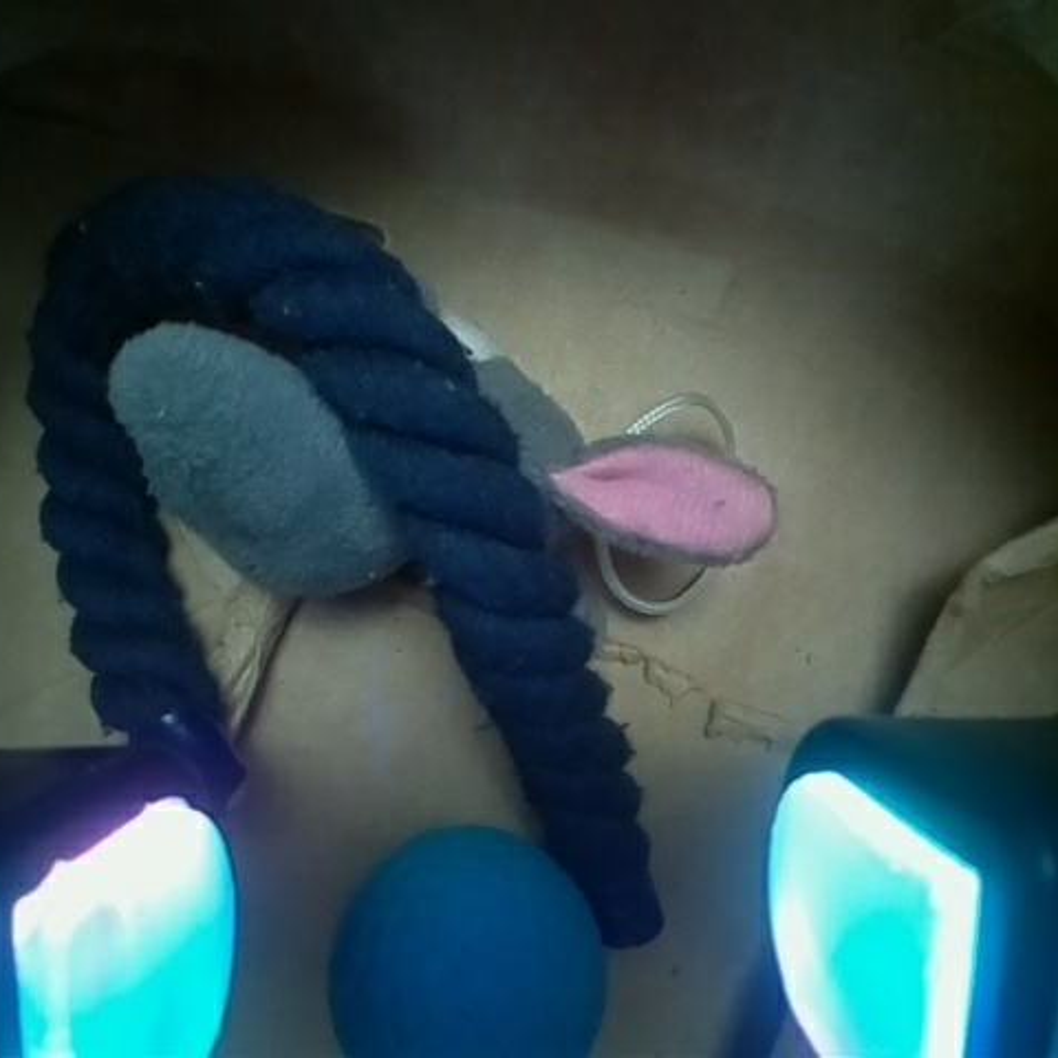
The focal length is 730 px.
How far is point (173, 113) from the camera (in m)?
0.128
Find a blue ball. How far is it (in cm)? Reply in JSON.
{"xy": [468, 944], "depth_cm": 9.5}
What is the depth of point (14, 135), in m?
0.131
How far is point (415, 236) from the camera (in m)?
0.128
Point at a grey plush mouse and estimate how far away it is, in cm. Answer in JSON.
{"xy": [245, 463], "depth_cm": 7.8}
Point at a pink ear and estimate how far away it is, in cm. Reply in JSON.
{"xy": [675, 503], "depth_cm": 9.0}
